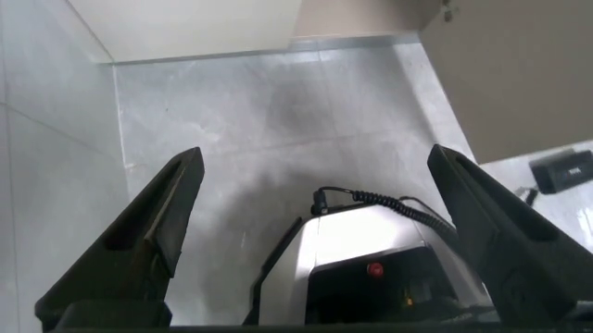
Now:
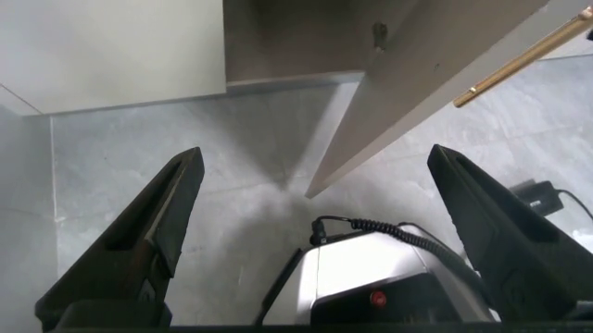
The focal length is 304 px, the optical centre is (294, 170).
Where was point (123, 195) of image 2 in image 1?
[185, 146]
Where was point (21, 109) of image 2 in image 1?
[98, 56]
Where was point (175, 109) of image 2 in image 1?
[232, 64]
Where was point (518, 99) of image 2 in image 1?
hidden
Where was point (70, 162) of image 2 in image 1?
[134, 112]
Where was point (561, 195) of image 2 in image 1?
out of view
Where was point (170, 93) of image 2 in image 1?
[237, 46]
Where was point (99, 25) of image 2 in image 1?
out of view
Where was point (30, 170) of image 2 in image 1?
[104, 117]
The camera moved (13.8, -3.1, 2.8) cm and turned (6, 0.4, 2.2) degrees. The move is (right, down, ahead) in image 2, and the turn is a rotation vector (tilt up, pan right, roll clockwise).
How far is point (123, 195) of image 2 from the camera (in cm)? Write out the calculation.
In image 1: (185, 146)
Lens distortion: small
Corrected for the turn = (185, 146) rotated by (-6, -0.4, -2.2) degrees = (183, 182)
Shift in x = 183 - 123 = 60 px
Pixels from centre = 183 - 294 = -111 px
Depth = (focal length · move right - pixels from centre · move ahead) / shift = (304 · 13.8 - (-111) · 2.8) / 60 = (4195.2 - (-310.8)) / 60 = 4506 / 60 = 75.1 cm
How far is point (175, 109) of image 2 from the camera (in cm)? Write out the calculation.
In image 1: (232, 64)
Lens distortion: small
Corrected for the turn = (232, 64) rotated by (-6, -0.4, -2.2) degrees = (228, 101)
Shift in x = 228 - 175 = 53 px
Pixels from centre = 228 - 294 = -66 px
Depth = (focal length · move right - pixels from centre · move ahead) / shift = (304 · 13.8 - (-66) · 2.8) / 53 = (4195.2 - (-184.8)) / 53 = 4380 / 53 = 82.6 cm
